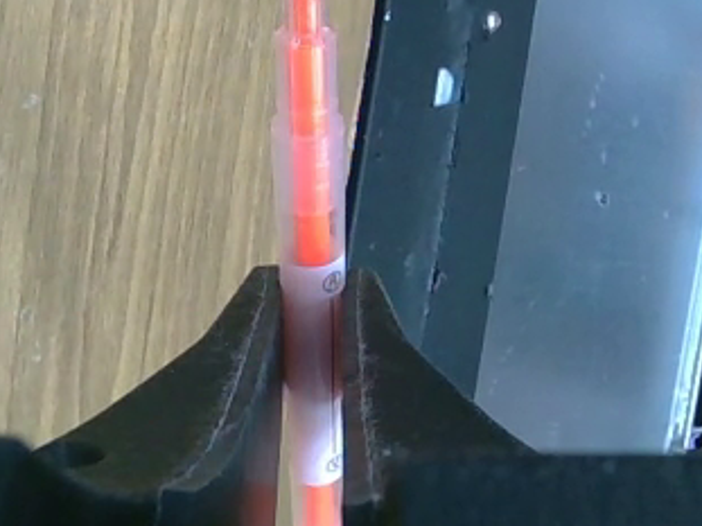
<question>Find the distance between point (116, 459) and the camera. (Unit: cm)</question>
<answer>About 7.4 centimeters.</answer>
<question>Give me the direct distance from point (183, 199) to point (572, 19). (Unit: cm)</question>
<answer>About 29.3 centimeters.</answer>
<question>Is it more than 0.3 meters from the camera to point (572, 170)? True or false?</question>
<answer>True.</answer>
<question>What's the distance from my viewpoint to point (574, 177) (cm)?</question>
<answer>About 52.9 centimeters.</answer>
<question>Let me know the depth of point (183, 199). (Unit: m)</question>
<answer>About 0.285 meters.</answer>
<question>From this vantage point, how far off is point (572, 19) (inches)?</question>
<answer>About 19.1 inches.</answer>
